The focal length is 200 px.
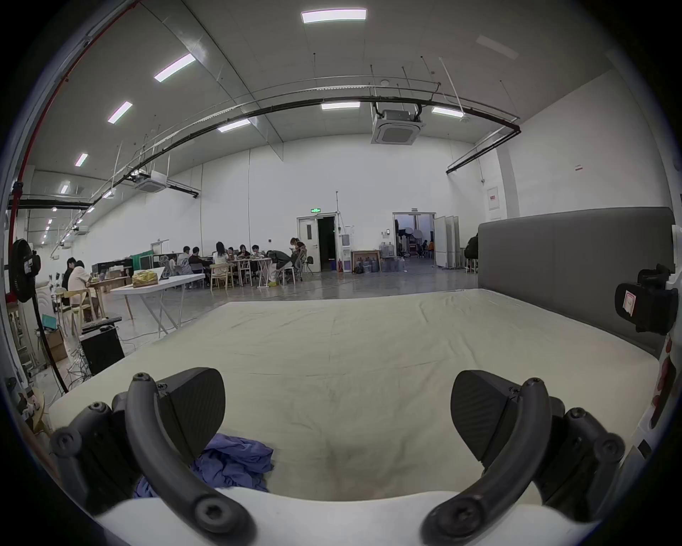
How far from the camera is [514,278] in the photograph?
3.134 feet

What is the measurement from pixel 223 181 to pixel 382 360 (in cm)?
932.8

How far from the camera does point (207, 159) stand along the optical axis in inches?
264.51

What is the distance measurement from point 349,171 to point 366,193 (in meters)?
1.119

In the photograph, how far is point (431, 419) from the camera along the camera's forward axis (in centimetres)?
31.4

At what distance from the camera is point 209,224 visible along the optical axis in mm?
7342

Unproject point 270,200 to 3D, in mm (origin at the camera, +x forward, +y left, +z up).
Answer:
(7254, 2775, 2879)

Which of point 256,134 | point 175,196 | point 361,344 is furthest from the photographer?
point 175,196

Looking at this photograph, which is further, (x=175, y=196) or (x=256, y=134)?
(x=175, y=196)

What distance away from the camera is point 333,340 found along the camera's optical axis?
0.742 m

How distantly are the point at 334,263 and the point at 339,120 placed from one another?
5469 mm

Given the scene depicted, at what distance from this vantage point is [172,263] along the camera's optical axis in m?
4.936

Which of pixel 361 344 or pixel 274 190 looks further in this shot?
pixel 274 190

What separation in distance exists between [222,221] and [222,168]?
7.886ft

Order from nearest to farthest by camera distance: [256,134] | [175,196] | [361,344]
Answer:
[361,344] → [256,134] → [175,196]

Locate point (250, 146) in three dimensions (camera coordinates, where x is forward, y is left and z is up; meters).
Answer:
(6.782, 3.764, 5.279)

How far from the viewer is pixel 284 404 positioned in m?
0.397

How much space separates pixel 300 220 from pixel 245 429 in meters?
7.601

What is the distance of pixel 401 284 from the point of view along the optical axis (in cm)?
478.7

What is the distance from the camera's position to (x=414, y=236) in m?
8.083

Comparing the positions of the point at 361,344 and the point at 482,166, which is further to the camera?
the point at 482,166

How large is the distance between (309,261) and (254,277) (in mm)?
2116

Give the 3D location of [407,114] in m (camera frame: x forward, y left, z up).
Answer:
(3.162, -1.367, 3.287)
